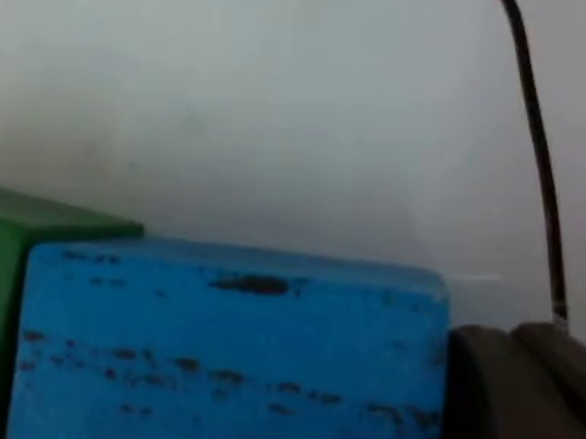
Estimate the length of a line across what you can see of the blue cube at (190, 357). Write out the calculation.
Real size: about 5.4 cm
Edges: (15, 357), (446, 357)
Apparent size = 446 - 15 = 431 px
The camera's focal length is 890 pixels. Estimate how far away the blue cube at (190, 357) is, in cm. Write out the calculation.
Depth = focal length * real size / apparent size = 890 * 5.4 / 431 = 11.2 cm
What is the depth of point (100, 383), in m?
0.114
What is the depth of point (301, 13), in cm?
16.9
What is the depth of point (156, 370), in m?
0.112
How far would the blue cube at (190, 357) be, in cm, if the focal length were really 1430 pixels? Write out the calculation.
Depth = focal length * real size / apparent size = 1430 * 5.4 / 431 = 17.9 cm
